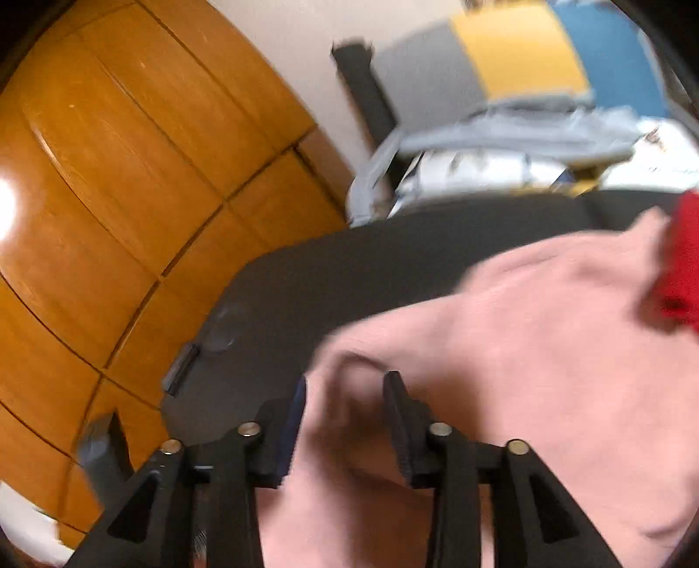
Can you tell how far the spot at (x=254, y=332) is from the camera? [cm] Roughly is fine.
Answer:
Around 52 centimetres.
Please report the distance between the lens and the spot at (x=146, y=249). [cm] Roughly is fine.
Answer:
Around 72 centimetres.
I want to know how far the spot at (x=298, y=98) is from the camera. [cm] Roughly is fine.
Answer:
Around 110 centimetres.
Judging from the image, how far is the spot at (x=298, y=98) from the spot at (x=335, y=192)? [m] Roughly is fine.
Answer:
Around 0.59 metres.
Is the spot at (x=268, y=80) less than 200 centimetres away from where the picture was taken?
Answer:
Yes.
